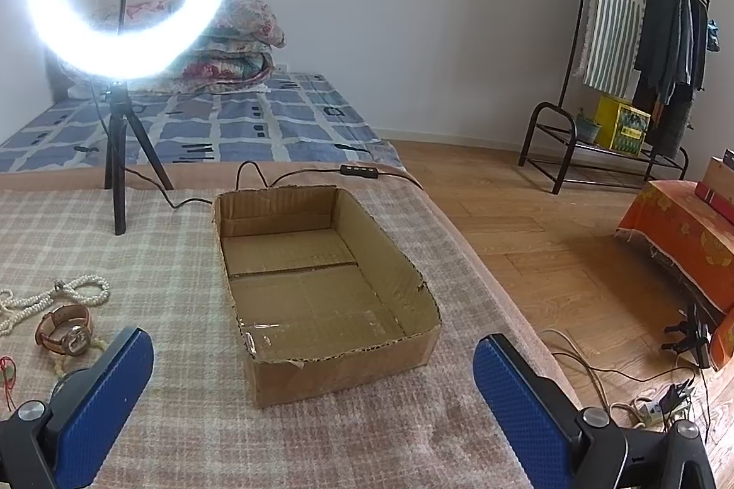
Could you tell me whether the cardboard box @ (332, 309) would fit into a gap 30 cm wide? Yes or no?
Yes
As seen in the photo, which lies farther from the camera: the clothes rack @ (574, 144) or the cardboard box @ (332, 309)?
clothes rack
